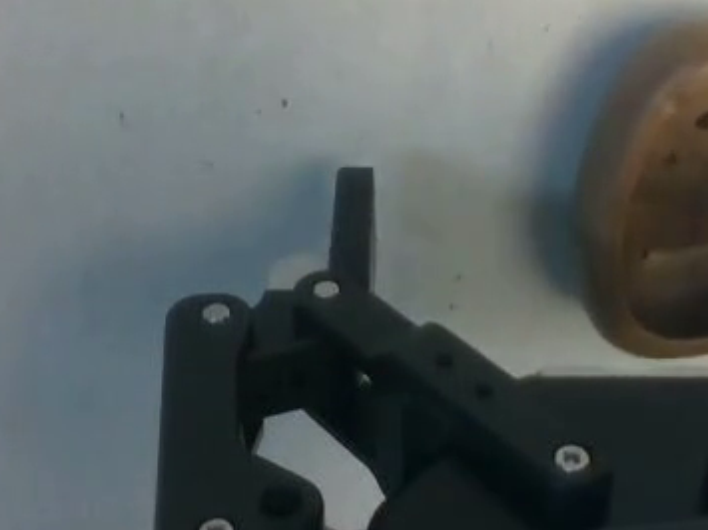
Q: What depth would a depth sensor at the camera report for the surface at 441,92, in cm? Roughly is fine.
A: approximately 26 centimeters
Q: From the camera, how far is the surface at 164,262, in cm? Roughly is fine.
A: approximately 28 centimeters
Q: How far is the surface at 565,190 away from the surface at 447,248, in cm? Roughly is fine.
A: approximately 3 centimeters
Q: What's the depth of the surface at 70,383 in this frame, in cm? Roughly is fine.
A: approximately 29 centimeters
Q: How far is the surface at 264,142 away from the surface at 70,383, in cm? Roughly is fine.
A: approximately 8 centimeters
Q: Find the distance between the surface at 441,92 and the surface at 164,262. Report lengths in cm. Roughly is fine.
A: approximately 7 centimeters
Q: How far off is the surface at 565,190 from whoever took this picture, in cm? Roughly is fine.
A: approximately 27 centimeters
